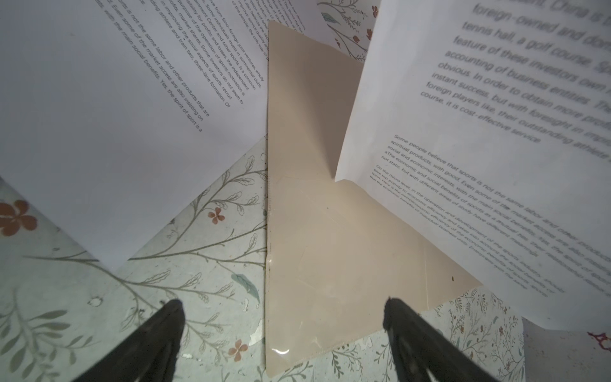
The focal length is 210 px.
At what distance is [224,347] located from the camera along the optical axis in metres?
0.167

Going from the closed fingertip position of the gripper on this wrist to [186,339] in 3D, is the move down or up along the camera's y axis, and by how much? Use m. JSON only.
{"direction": "down", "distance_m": 0.051}

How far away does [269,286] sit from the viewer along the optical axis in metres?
0.187

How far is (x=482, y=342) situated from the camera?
40.0 centimetres

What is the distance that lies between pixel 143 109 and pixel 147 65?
0.031 m

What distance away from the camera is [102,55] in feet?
0.462

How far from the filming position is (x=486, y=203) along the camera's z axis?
0.137 meters

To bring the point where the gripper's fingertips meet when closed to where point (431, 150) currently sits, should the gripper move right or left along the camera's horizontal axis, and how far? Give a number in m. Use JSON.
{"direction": "right", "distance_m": 0.095}

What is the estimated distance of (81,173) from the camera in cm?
13.1

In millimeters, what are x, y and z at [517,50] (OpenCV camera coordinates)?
(100, -56, 92)

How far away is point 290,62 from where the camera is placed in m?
0.216

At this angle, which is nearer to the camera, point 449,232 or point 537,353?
point 449,232

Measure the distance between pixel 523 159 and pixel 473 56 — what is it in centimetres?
5.8

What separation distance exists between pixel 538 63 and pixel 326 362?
25.6 centimetres

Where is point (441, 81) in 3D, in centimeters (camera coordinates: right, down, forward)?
(8.4, -5.5, 11.5)

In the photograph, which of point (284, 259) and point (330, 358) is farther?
point (330, 358)

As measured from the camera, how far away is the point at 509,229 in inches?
5.35

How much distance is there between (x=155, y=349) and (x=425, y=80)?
0.558ft

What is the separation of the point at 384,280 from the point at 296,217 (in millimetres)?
151

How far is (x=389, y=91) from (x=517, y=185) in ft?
0.287

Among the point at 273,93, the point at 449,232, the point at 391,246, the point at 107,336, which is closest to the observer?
the point at 107,336

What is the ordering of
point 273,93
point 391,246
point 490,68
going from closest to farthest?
point 490,68
point 273,93
point 391,246

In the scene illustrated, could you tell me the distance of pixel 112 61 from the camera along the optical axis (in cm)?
14.3

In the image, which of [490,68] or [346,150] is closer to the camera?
[490,68]

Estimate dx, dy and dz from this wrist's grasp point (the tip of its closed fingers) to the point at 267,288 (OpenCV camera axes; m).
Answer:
(-0.017, 0.030, 0.092)

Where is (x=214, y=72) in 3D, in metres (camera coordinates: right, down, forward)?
(-0.060, -0.091, 0.178)

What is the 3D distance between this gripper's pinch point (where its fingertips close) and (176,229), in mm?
104
